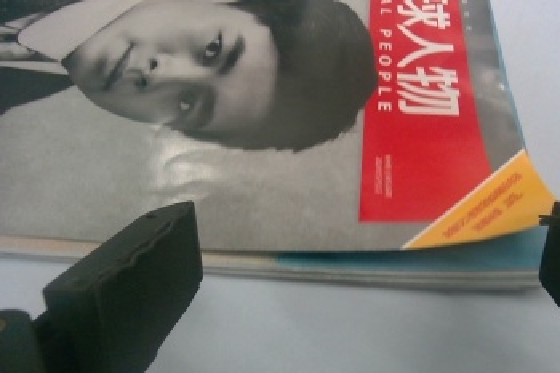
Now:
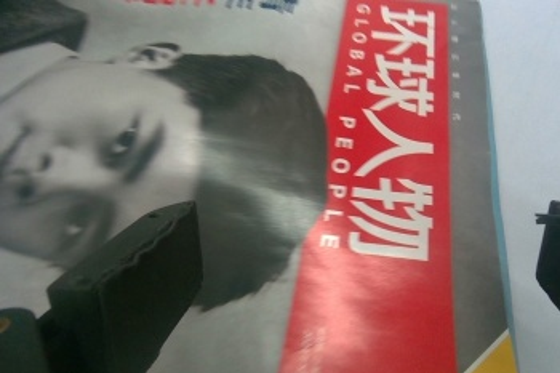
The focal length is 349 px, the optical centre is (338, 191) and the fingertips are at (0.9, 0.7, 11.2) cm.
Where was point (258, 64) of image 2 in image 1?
out of view
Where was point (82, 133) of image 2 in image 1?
[178, 44]
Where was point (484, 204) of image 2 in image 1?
[495, 80]
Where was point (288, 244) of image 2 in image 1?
[353, 109]
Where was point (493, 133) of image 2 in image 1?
[497, 38]
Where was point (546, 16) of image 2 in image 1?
out of view
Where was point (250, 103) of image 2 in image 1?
[309, 21]
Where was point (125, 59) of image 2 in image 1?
out of view
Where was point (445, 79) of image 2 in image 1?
[457, 4]
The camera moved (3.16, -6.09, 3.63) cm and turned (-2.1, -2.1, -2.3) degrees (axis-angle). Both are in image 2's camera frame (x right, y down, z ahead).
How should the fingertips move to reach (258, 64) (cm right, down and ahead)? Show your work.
In image 1: out of view, so can't triangulate
Depth ≈ 15.6 cm
Right of the camera = (x − centre x) × depth ÷ focal length = (258 − 338) × 15.6 ÷ 349 = -3.6 cm
Down from the camera = (y − centre y) × depth ÷ focal length = (64 − 191) × 15.6 ÷ 349 = -5.7 cm
From the fingertips = (right, down, depth) − fingertips = (-3.6, -5.7, 15.6) − (0.9, 0.7, 11.2) = (-4.5, -6.4, 4.4) cm
Between the fingers? no
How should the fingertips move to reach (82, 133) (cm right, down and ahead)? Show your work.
In image 1: (178, 44)
Lens distortion: small
With the camera's turn undone = (178, 44) rotated by (2.1, 2.1, 2.3) degrees = (197, 25)
Shift in x = 197 − 82 = 115 px
Pixels from centre = 197 − 338 = -141 px
Depth = (focal length × move right − pixels from centre × move ahead) ÷ shift = (349 × 3.16 − (-141) × 3.63) ÷ 115 = (1102.84 − (-511.83)) ÷ 115 = 1614.67 ÷ 115 = 14.0 cm
Right of the camera = (x − centre x) × depth ÷ focal length = (82 − 338) × 14.0 ÷ 349 = -10.3 cm
Down from the camera = (y − centre y) × depth ÷ focal length = (133 − 191) × 14.0 ÷ 349 = -2.3 cm
From the fingertips = (right, down, depth) − fingertips = (-10.3, -2.3, 14.0) − (0.9, 0.7, 11.2) = (-11.2, -3.0, 2.8) cm
Between the fingers? no
